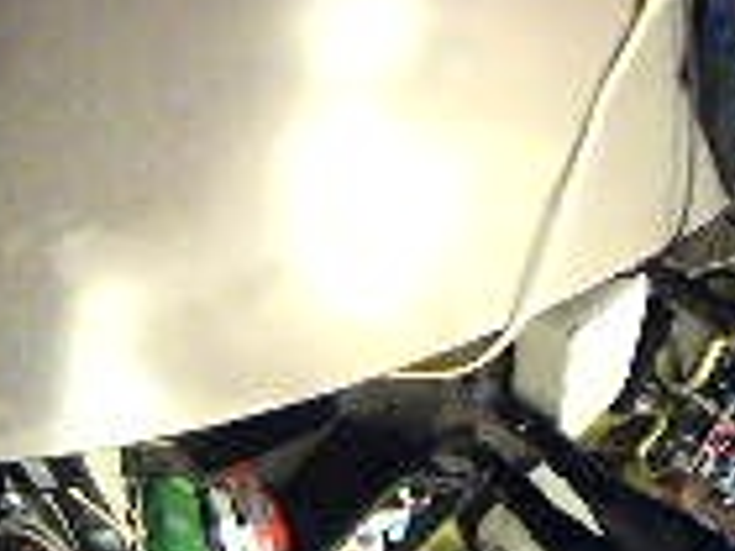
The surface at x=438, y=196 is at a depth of 6.7 inches.
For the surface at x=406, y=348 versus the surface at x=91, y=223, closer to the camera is the surface at x=91, y=223.
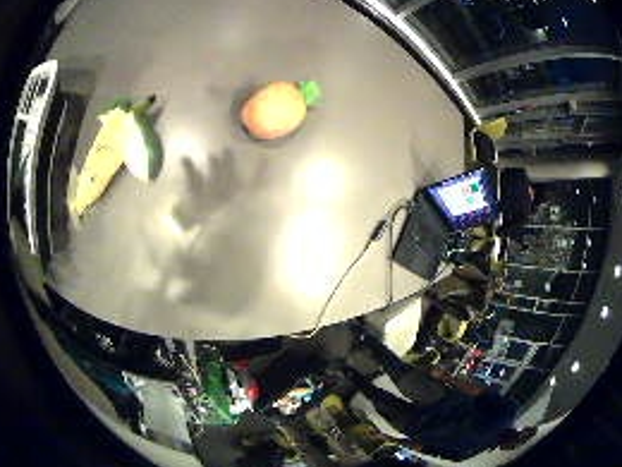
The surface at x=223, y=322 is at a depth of 13.0 inches.
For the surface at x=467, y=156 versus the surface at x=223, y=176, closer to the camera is the surface at x=223, y=176.
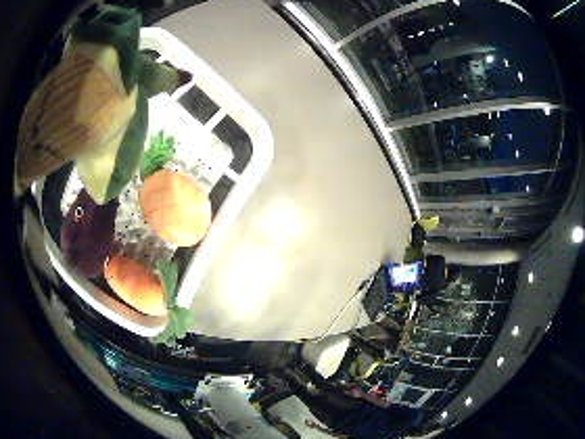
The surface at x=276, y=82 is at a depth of 12.8 inches.
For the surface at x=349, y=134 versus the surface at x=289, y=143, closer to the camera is the surface at x=289, y=143.
